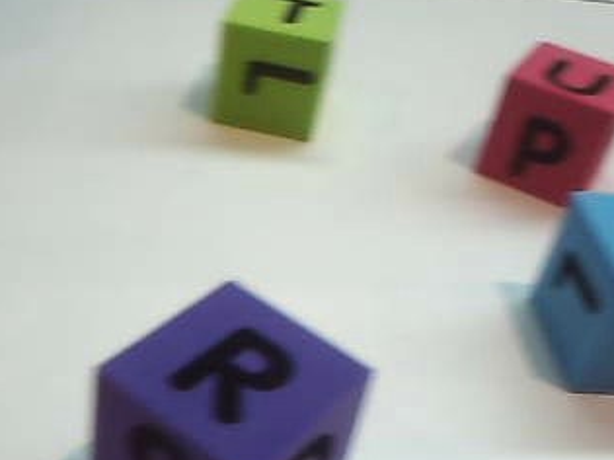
Question: For my lab report, what is the width of the red block near (564, 102)?
Answer: 0.048m

